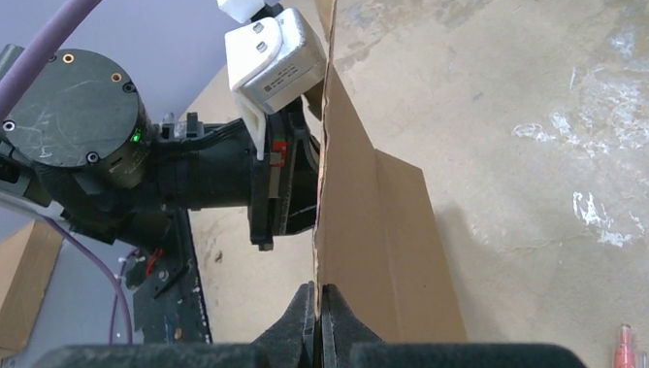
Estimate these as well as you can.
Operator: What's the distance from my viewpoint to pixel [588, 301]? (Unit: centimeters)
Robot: Its depth is about 25.0 centimeters.
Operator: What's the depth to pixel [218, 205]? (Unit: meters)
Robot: It's about 0.274 meters away.
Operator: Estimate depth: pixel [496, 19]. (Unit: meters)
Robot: 0.399 meters, roughly.
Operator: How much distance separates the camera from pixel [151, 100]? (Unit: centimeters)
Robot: 78.1 centimeters from the camera.
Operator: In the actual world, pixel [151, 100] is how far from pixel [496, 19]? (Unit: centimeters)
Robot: Somewhere around 61.2 centimeters.
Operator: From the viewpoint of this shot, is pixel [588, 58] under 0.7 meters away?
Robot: yes
